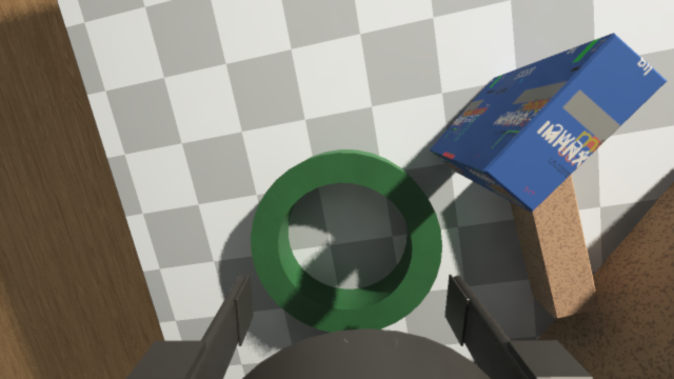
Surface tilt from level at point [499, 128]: 90°
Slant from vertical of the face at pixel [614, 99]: 90°
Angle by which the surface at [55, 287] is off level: 0°
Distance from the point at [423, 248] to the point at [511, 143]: 4 inches
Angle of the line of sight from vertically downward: 13°
